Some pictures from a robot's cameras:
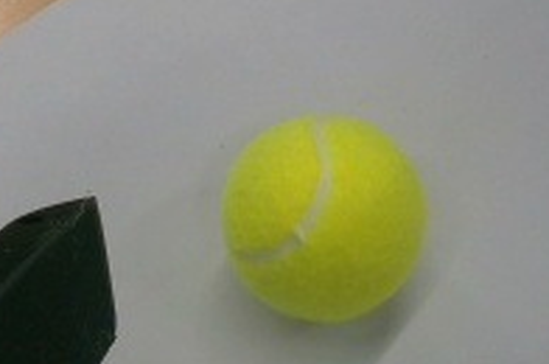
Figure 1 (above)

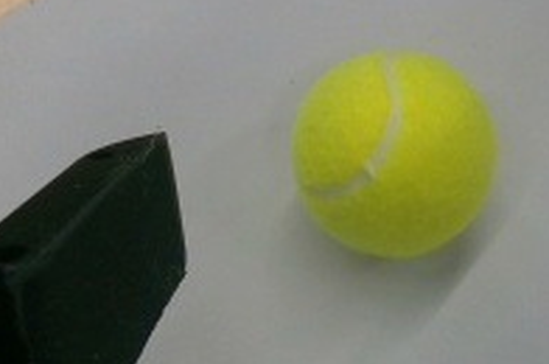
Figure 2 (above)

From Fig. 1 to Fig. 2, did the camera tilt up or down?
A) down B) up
A
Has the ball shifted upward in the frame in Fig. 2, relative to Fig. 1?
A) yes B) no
A
